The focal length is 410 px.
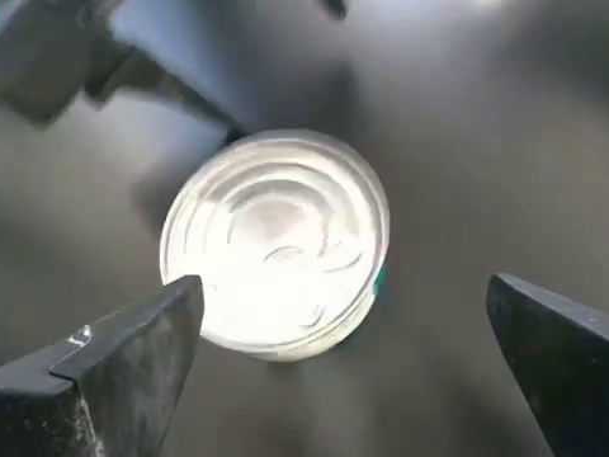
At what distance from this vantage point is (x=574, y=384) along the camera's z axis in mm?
75

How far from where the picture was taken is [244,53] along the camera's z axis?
0.261m

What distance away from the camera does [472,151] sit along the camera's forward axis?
0.200 metres

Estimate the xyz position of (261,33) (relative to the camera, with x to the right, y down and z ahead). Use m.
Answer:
(-0.027, -0.125, 0.266)

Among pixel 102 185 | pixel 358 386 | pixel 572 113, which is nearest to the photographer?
pixel 358 386

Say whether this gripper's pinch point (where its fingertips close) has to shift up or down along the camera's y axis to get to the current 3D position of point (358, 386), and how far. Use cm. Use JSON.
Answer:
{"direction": "down", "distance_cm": 4.5}

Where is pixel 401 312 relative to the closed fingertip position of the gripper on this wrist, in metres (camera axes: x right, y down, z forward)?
(0.027, 0.017, 0.065)

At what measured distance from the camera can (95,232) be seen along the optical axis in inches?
8.81

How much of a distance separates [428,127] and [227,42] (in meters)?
0.144

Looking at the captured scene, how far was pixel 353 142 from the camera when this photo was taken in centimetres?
21.6

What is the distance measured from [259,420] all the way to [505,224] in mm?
134

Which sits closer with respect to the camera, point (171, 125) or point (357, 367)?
point (357, 367)

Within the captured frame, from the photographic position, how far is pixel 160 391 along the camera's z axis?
84mm

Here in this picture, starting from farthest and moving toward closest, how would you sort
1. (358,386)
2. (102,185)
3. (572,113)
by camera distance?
(102,185), (572,113), (358,386)

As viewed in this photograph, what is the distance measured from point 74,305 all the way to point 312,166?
14.1 cm

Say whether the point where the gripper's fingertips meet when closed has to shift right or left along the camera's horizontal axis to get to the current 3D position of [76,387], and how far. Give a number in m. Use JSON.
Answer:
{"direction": "left", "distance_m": 0.046}

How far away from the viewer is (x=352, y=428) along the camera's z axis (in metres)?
0.159

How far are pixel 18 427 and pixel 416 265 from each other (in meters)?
0.156

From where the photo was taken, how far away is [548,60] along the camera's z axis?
0.214 meters

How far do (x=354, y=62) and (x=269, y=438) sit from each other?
19.9 cm

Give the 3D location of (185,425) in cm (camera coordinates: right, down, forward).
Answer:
(-4.9, 8.1, 17.2)

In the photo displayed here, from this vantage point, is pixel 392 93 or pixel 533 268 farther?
pixel 392 93

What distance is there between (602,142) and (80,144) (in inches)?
11.29

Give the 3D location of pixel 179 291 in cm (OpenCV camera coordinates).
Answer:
(-2.8, 1.4, 9.4)

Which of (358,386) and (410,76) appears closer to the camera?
(358,386)

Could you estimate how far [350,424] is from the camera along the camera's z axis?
15.9 cm

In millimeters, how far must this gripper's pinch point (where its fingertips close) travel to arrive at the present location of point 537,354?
43
